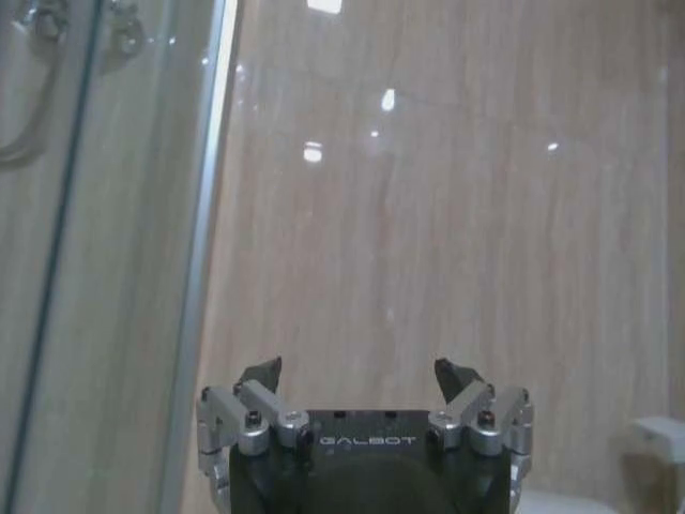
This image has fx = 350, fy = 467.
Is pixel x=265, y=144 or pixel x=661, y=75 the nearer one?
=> pixel x=265, y=144
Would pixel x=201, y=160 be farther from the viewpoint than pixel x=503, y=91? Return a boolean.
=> false
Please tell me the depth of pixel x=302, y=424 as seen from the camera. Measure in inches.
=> about 5.3 inches
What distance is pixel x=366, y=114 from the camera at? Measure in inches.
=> about 30.8 inches
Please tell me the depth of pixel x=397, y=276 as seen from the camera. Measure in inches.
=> about 29.7 inches
